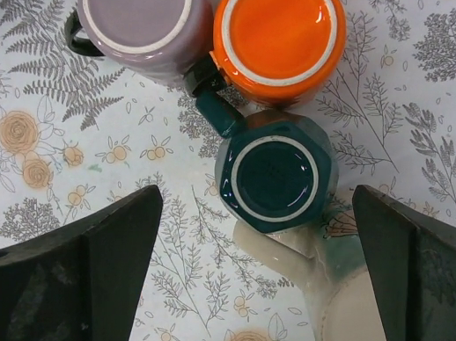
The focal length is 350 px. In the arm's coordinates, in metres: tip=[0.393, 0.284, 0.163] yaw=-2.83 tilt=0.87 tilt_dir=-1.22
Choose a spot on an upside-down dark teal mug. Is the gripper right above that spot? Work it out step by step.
Upside-down dark teal mug: at (275, 175)
Going straight down, the gripper lands at: (259, 186)
Gap right in the image ≈ 0.008 m
Gap up in the image ≈ 0.006 m
Image right, in the arm's axes = (cos(yaw), sin(yaw)) = (cos(-2.83), sin(-2.83)) = (-0.952, -0.307)
Image up, in the arm's axes = (-sin(yaw), cos(yaw)) = (0.307, -0.952)
Move = gap right × image right + gap up × image up = 0.008 × (-0.952, -0.307) + 0.006 × (0.307, -0.952) = (-0.006, -0.008) m
New position = tip + move = (0.393, 0.284) + (-0.006, -0.008) = (0.387, 0.276) m
Length of the move = √((-0.006)² + (-0.008)²) = 0.010 m
Lined up (within 0.02 m)? 0.010 < 0.02, so yes
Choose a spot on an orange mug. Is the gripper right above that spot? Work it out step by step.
Orange mug: at (278, 29)
Going straight down, the gripper lands at: (259, 186)
Gap right in the image ≈ 0.011 m
Gap up in the image ≈ 0.093 m
Image right, in the arm's axes = (cos(yaw), sin(yaw)) = (cos(-2.83), sin(-2.83)) = (-0.952, -0.307)
Image up, in the arm's axes = (-sin(yaw), cos(yaw)) = (0.307, -0.952)
Move = gap right × image right + gap up × image up = 0.011 × (-0.952, -0.307) + 0.093 × (0.307, -0.952) = (0.018, -0.092) m
New position = tip + move = (0.393, 0.284) + (0.018, -0.092) = (0.411, 0.192) m
Length of the move = √(0.018² + (-0.092)²) = 0.094 m
Lined up (within 0.02 m)? 0.094 ≥ 0.02, so no
